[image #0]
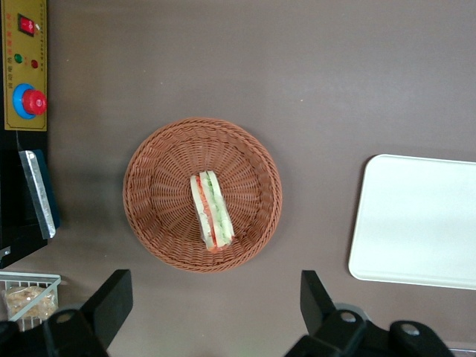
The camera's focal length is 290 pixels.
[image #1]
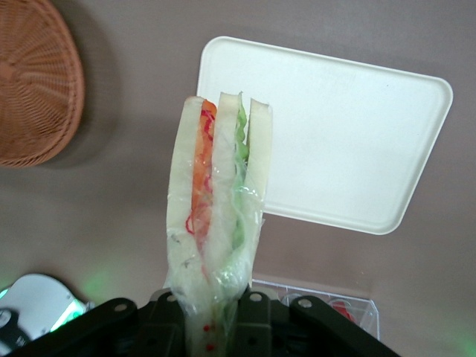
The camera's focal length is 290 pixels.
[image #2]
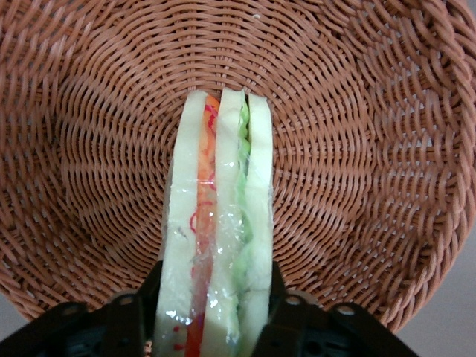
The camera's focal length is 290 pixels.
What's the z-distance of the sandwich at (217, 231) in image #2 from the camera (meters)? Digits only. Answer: 0.124
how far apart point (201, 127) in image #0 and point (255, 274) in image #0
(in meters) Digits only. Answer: 0.327
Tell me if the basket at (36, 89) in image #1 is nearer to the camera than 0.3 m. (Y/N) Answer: N
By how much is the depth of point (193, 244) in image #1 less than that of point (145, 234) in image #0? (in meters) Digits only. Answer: 0.419
